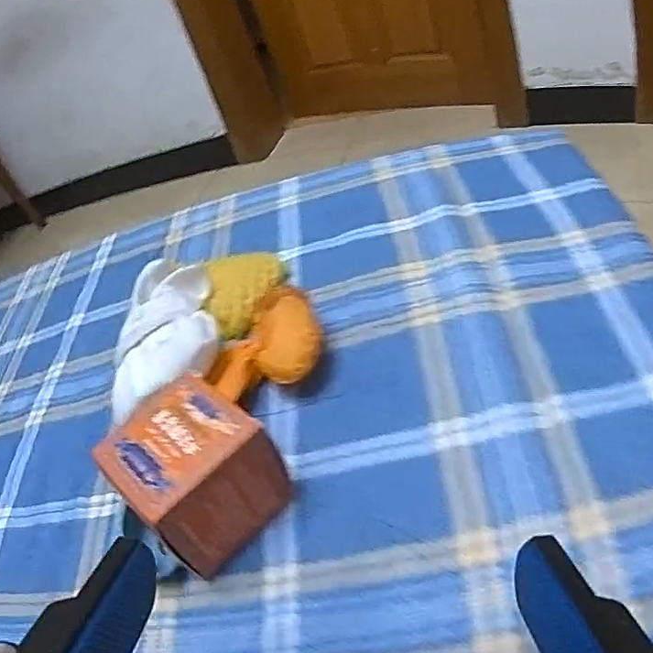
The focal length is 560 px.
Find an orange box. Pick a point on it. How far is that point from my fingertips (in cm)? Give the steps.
Where the fingertips would meet: at (337, 551), depth ~ 12.9 cm
Orange box: at (190, 460), depth ~ 17.0 cm
Ahead = object depth - fingertip depth = 17.0 - 12.9 = 4.1 cm
Right of the fingertips ~ -4.5 cm
Down from the fingertips ~ -1.7 cm
Total distance = sqrt(ahead**2 + right**2 + down**2) = sqrt(4.1**2 + (-4.5)**2 + (-1.7)**2) = 6.3 cm
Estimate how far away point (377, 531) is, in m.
0.187
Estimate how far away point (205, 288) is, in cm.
28.4
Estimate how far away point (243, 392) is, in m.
0.248
